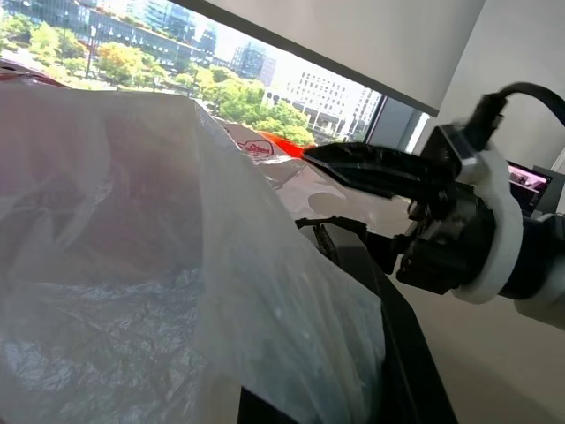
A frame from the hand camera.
Input: How far back from the lens is the point at (x=465, y=179), in m?
Output: 0.182 m
Input: How far back from the lens is the point at (x=373, y=178), in m?
Output: 0.180 m
Input: is the point at (x=364, y=185) further away than 0.4 m from cam
Return a boolean.
Output: False
Input: Please estimate how far the point at (x=542, y=230) lies from the point at (x=364, y=185). Give it in m.
Output: 0.089 m
Input: How far are the point at (x=478, y=282) and the point at (x=423, y=276) from each other, in m?
Output: 0.026 m
Input: So how far away from us is the point at (x=423, y=276) in this picture, in m?
Output: 0.182 m
Input: the depth at the point at (x=452, y=180), in m?
Output: 0.181 m
